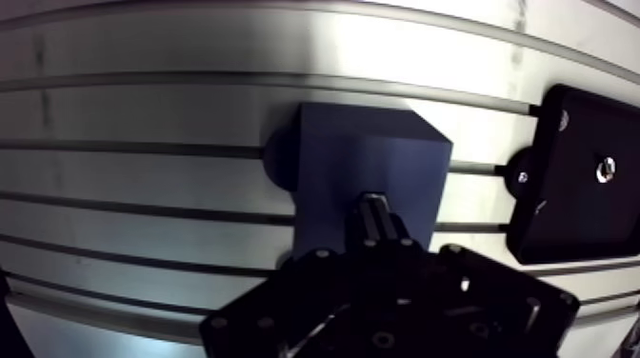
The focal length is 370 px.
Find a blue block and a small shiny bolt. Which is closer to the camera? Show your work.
Blue block: pixel (374, 149), depth ~ 16.8 cm
Small shiny bolt: pixel (523, 177), depth ~ 24.1 cm
Compare the depths: 16.8 < 24.1
Closer: blue block
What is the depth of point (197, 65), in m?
0.218
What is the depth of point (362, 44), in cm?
21.4
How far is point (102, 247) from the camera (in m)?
0.274
